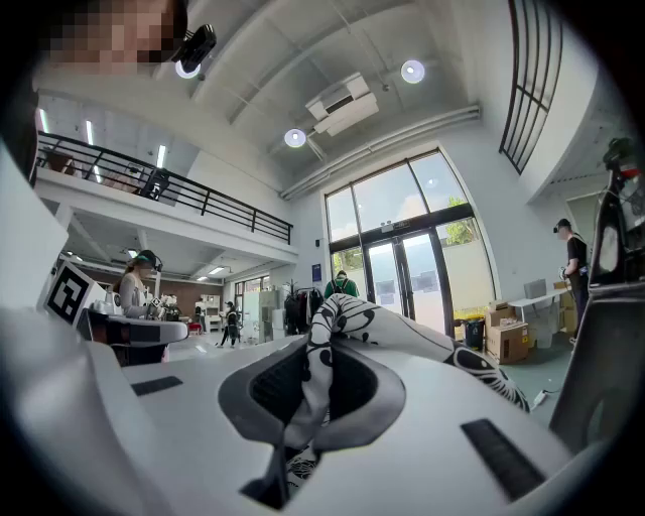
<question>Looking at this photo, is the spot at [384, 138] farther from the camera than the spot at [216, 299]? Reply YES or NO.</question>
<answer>NO</answer>
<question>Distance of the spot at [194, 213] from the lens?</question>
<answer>approx. 2.42 m</answer>
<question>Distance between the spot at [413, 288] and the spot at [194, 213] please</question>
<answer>approx. 4.71 m</answer>
